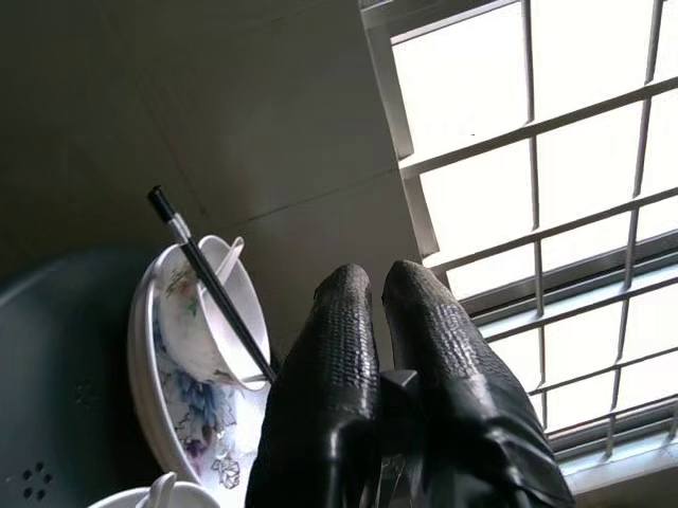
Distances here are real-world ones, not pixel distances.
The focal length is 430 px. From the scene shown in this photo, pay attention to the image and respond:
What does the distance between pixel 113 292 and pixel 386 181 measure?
0.336 meters

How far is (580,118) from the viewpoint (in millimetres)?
656

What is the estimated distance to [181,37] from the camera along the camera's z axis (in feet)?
1.384

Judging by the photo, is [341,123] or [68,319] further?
[341,123]

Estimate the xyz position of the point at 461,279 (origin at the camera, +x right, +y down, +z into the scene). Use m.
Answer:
(0.222, 0.056, 0.777)

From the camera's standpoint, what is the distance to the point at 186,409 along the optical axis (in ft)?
1.059

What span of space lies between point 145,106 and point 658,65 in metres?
0.701

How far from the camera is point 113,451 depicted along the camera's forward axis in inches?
9.99

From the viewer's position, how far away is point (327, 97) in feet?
1.543

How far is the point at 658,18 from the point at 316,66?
0.517 m

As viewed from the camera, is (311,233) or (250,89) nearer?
(250,89)

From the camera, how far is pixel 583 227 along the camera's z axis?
75.9 centimetres

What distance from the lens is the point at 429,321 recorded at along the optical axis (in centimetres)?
7.0

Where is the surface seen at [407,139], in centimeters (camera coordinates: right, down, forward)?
(9.3, -15.0, 58.3)

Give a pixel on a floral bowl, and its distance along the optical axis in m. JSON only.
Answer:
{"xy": [196, 319], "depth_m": 0.309}

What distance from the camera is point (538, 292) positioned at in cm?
79.8

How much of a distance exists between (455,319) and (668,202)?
891 millimetres

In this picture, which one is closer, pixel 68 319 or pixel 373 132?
pixel 68 319
